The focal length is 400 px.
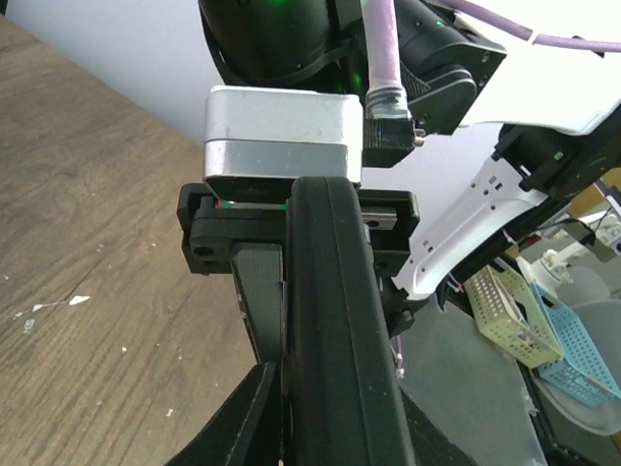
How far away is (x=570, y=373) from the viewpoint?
92.8cm

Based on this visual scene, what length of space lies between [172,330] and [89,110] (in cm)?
39.9

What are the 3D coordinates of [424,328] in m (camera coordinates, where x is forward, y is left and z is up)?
(0.778, -0.223, -0.188)

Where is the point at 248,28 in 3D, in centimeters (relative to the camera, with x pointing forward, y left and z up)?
(15.8, 2.4, 8.1)

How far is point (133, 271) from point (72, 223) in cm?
8.9

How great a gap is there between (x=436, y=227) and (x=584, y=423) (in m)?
0.83

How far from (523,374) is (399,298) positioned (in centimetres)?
60.7

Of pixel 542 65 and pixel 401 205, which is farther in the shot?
pixel 542 65

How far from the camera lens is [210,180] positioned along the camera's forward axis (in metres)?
0.10

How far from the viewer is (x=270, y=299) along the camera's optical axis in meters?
0.15

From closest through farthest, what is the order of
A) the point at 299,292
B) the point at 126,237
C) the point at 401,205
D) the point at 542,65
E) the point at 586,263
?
the point at 299,292, the point at 401,205, the point at 542,65, the point at 126,237, the point at 586,263

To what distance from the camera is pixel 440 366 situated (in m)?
0.72

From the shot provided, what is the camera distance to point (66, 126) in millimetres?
570

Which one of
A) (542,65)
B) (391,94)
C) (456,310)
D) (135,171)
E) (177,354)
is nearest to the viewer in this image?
(391,94)

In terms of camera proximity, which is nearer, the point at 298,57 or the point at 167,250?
the point at 298,57

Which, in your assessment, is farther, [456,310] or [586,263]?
[586,263]

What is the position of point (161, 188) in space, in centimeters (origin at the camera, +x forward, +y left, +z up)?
(60.1, 22.4, 6.6)

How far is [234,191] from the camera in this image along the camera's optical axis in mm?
111

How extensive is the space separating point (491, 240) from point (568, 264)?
739 mm

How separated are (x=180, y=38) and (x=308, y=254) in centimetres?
76.4

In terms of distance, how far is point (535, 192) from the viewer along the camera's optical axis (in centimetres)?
40.1

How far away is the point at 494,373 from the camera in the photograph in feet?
2.69

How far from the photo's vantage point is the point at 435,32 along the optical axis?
212 millimetres
